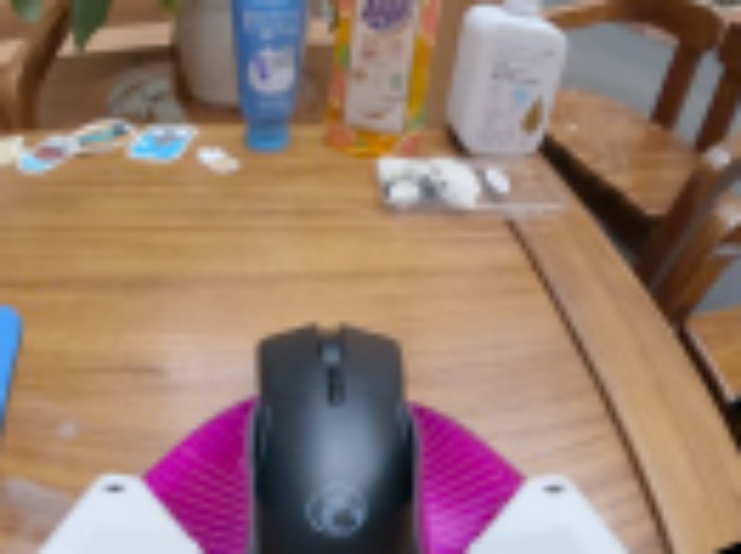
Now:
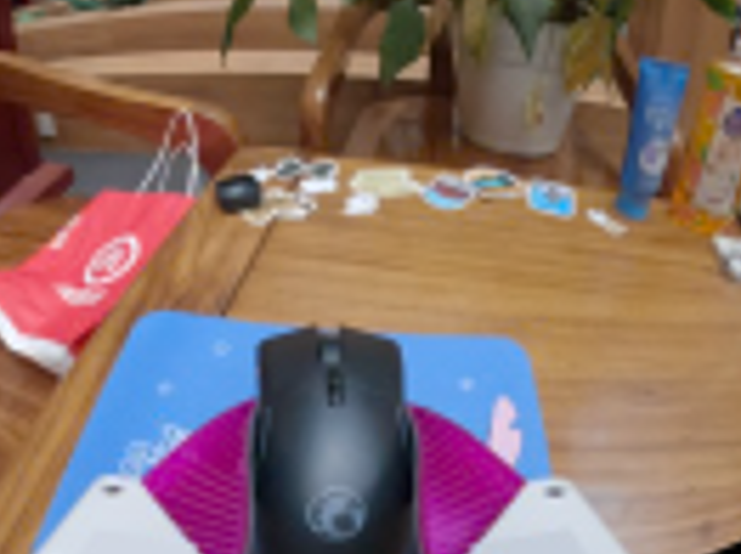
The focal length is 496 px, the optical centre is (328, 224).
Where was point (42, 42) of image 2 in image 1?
out of view
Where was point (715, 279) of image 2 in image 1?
[369, 212]
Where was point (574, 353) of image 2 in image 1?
[81, 321]
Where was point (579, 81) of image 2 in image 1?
hidden
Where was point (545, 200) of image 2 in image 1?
[151, 145]
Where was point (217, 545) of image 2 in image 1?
on the gripper
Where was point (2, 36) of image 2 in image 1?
out of view
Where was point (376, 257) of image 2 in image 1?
out of view
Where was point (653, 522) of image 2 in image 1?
out of view
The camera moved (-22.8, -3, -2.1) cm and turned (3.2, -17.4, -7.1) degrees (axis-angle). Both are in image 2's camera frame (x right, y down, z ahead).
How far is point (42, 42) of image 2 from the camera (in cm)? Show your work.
Same point in image 1: out of view, so can't triangulate
Depth ≈ 204.0 cm
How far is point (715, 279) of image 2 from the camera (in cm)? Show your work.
Same point in image 1: (369, 212)
Lens distortion: too large to triangulate
Depth ≈ 34.6 cm
